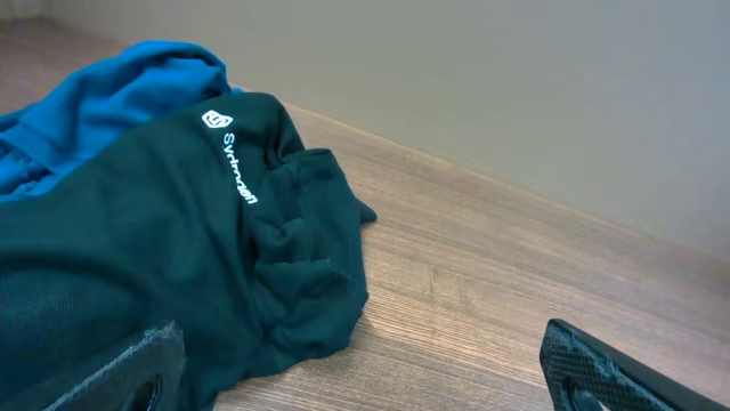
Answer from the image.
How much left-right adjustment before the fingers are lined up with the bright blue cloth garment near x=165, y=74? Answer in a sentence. The lateral shift required before the jaws line up with the bright blue cloth garment near x=165, y=74 is 17.3 cm left.
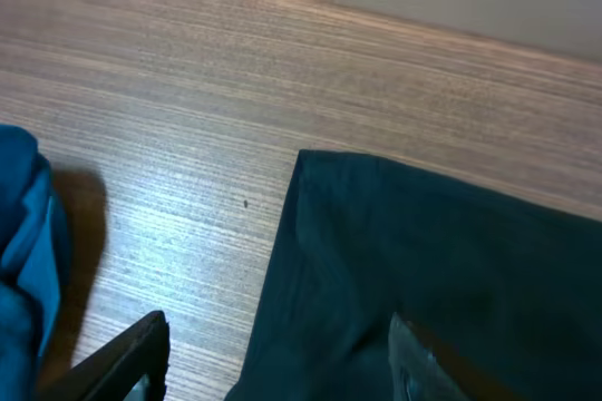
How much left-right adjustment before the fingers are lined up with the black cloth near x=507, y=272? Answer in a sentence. The lateral shift required before the jaws line up with the black cloth near x=507, y=272 is 12.4 cm right.
